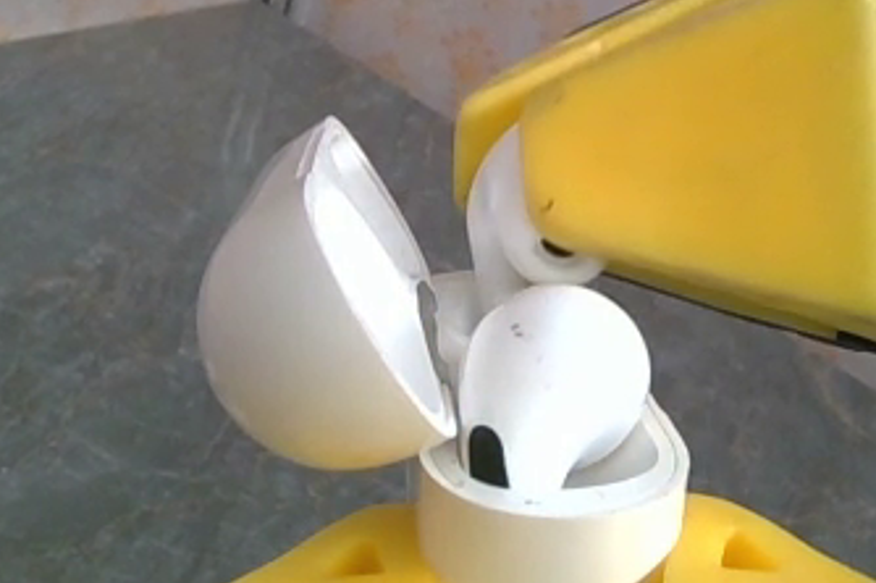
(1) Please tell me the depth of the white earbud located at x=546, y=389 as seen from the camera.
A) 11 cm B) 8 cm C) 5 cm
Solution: B
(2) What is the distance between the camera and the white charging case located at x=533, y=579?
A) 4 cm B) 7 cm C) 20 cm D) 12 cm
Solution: B
